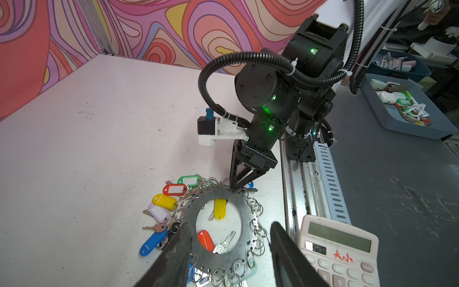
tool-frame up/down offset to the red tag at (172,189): 14.3 cm down
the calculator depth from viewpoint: 26.0 cm
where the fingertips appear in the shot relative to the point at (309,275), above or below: above
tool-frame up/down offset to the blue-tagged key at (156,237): 16.9 cm down
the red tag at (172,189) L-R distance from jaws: 11.6 cm to the left
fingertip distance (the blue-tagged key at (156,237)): 23.8 cm
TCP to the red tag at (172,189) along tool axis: 19.2 cm
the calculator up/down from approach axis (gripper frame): 17.5 cm down
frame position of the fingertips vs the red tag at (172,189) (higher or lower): lower
